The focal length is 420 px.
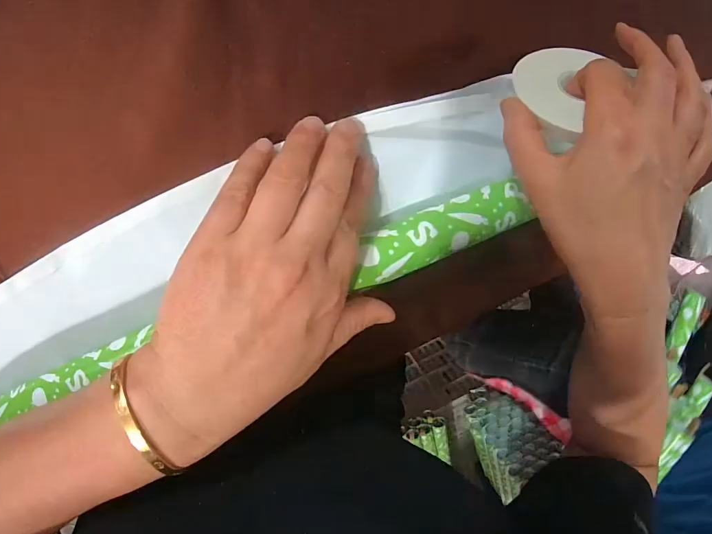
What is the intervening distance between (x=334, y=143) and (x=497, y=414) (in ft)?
2.719

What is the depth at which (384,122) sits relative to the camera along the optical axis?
0.216m

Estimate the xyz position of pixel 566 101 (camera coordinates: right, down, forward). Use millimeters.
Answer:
(116, -91, 195)

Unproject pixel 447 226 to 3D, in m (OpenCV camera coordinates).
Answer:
(0.050, -0.023, 0.227)

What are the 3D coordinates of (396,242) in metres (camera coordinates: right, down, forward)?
(0.021, -0.013, 0.222)

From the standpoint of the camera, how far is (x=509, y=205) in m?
0.234

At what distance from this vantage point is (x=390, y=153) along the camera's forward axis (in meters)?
0.226

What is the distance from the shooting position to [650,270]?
16.1 centimetres

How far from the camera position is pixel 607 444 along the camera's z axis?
9.58 inches

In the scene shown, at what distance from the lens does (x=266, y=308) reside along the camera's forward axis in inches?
6.40

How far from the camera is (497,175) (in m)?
0.247

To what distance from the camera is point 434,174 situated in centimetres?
23.9

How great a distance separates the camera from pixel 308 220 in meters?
0.175

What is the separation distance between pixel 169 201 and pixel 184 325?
0.071 m
